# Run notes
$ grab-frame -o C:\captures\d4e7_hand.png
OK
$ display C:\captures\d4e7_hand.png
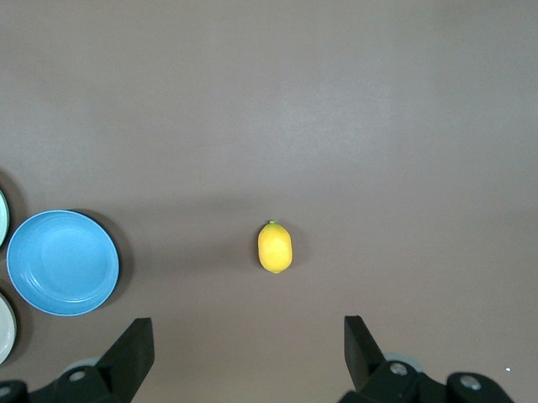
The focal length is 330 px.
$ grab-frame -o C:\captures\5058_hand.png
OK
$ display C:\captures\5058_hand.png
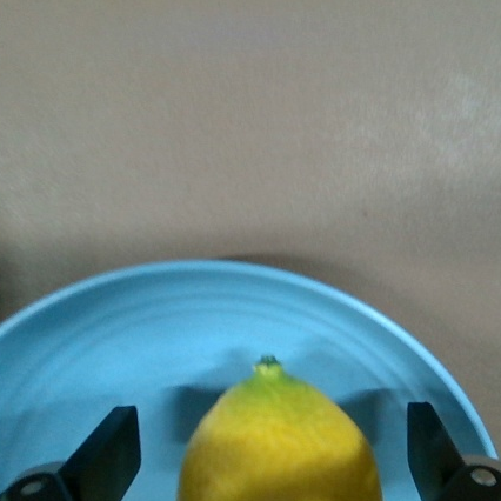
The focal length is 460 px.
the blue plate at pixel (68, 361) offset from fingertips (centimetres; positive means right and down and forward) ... [-7, -2, -1]
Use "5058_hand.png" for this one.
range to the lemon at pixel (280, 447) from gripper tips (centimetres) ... 5
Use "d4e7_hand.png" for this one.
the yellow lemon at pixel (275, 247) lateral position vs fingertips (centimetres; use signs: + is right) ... 2
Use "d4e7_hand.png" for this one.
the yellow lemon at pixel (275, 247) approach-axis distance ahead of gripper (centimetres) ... 38
